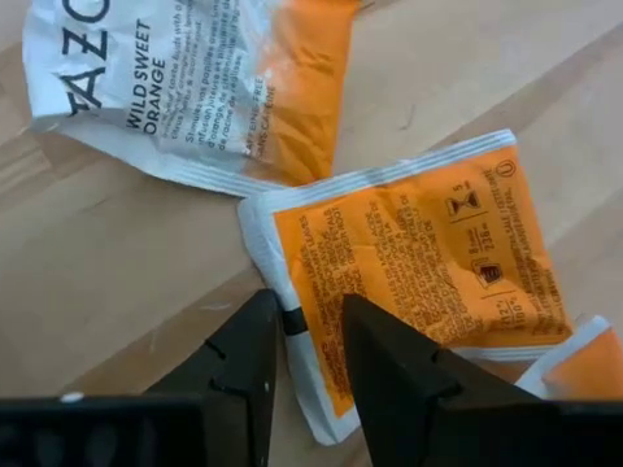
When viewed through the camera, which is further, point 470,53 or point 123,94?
point 470,53

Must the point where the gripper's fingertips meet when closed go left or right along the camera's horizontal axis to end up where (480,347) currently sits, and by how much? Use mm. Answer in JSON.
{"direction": "right", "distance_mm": 48}

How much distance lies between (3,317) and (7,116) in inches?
2.05

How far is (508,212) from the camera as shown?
0.419ft

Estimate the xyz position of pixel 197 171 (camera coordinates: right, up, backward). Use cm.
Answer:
(-3.1, 1.7, -11.1)

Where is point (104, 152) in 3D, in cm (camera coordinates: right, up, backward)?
(-5.6, 2.2, -10.9)

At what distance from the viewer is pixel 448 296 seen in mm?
121

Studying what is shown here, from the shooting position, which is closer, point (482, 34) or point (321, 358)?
point (321, 358)

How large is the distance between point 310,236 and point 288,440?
56 mm

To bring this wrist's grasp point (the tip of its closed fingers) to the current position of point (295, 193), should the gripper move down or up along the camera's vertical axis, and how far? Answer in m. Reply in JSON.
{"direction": "up", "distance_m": 0.031}

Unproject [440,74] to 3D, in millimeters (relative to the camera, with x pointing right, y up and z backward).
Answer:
(42, 52, -142)

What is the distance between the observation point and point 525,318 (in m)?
0.125

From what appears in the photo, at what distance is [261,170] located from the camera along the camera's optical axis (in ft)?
0.379

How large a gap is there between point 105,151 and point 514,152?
11.7 cm

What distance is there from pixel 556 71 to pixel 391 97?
2.59 inches

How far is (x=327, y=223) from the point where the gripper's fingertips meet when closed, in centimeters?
2.3

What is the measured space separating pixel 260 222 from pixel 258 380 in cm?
5.1

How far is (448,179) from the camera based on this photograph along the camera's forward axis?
126mm

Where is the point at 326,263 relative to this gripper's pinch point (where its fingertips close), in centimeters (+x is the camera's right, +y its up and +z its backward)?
(0.3, 1.2, -0.2)

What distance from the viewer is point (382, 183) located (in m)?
0.121

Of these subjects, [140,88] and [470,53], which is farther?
[470,53]

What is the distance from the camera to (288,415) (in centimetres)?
11.3

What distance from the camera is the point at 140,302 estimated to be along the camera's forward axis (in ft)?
0.354

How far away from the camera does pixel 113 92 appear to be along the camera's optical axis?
0.341 feet

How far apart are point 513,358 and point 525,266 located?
0.027 meters
